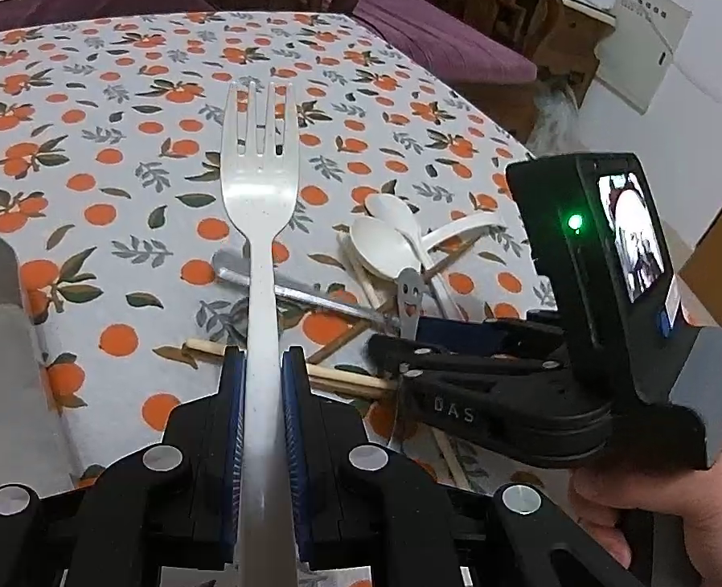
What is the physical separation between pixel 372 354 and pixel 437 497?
0.643 ft

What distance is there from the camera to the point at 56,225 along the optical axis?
0.888 feet

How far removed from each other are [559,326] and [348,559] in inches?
7.68

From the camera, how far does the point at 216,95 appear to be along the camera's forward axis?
430 millimetres

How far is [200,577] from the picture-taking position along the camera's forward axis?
0.584ft

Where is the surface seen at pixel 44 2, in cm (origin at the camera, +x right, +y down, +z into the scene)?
(-64.7, -61.2, 75.0)

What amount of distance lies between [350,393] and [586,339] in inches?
5.57

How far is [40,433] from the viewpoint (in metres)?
0.189

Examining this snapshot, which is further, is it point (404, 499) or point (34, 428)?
point (34, 428)

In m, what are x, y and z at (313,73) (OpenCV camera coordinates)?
(-0.048, -0.248, 0.521)

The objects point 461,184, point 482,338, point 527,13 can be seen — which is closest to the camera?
point 482,338

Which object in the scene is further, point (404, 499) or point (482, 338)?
point (482, 338)

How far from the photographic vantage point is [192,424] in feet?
0.304

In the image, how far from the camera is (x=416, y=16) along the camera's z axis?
115.6 centimetres

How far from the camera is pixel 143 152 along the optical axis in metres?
0.344

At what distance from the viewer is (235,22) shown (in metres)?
0.579

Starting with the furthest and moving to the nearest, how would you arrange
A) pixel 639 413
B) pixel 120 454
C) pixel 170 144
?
pixel 170 144 → pixel 120 454 → pixel 639 413

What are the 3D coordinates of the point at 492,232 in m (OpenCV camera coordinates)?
(0.111, -0.048, 0.404)

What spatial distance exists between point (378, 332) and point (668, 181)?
1714 millimetres

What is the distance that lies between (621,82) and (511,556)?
192.2cm

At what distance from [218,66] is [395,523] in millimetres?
513

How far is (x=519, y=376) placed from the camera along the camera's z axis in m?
0.181

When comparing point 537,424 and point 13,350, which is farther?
point 13,350
